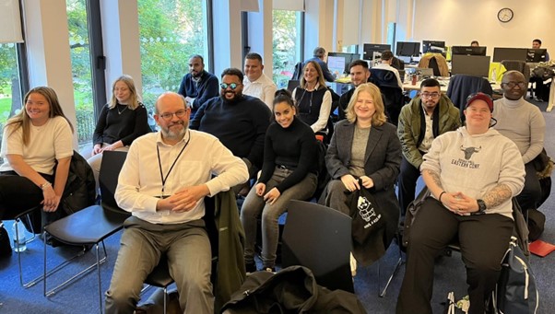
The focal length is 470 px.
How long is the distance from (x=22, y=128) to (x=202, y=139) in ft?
4.72

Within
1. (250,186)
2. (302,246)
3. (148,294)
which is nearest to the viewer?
(302,246)

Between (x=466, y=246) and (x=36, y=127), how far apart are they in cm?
272

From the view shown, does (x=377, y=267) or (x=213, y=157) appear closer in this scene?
(x=213, y=157)

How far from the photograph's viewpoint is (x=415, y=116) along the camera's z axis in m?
3.46

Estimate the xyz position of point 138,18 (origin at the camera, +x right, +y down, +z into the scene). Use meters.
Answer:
(-1.38, -1.37, 4.68)

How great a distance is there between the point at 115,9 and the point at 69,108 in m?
1.01

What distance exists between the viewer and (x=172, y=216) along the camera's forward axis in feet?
7.55

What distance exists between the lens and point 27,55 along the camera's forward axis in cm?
384

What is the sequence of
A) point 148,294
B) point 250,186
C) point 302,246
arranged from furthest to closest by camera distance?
1. point 250,186
2. point 148,294
3. point 302,246

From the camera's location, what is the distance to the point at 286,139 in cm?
303

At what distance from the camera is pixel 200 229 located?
232 centimetres

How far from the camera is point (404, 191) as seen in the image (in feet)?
11.9

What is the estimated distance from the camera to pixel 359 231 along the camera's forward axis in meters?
2.63

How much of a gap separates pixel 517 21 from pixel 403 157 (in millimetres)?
11704

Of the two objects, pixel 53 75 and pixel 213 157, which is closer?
pixel 213 157

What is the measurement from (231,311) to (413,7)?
14.2 metres

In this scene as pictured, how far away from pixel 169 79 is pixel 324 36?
3984 mm

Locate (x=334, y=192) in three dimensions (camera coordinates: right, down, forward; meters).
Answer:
(0.34, 0.22, 2.84)

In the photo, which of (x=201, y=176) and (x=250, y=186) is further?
(x=250, y=186)

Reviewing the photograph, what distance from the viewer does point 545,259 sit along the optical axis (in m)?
3.14

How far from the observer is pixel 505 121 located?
3.33 m

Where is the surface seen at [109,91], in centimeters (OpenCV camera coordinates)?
(-162, -63, 454)
